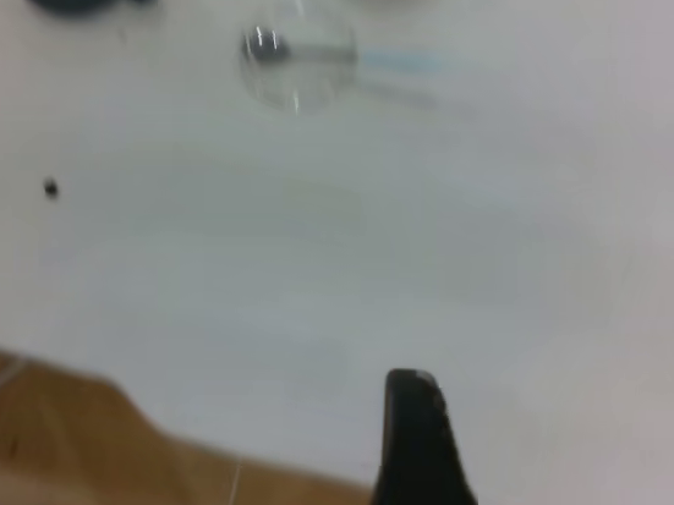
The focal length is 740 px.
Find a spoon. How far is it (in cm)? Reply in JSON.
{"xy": [264, 47], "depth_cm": 54.7}
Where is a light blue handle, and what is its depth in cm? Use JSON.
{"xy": [400, 61], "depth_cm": 53.8}
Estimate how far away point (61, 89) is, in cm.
54.2
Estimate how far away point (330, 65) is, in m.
0.539
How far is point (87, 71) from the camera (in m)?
0.546
